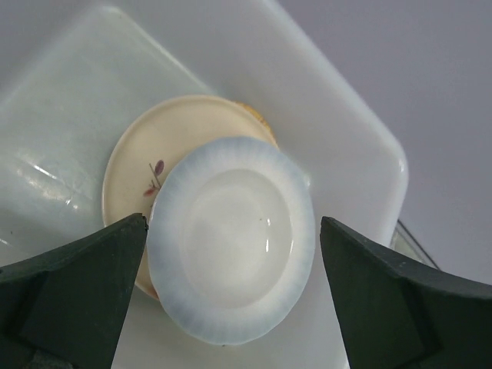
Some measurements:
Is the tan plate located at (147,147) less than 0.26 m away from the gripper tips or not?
yes
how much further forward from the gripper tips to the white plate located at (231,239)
0.065 m
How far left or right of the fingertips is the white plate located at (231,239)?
0.008 m left
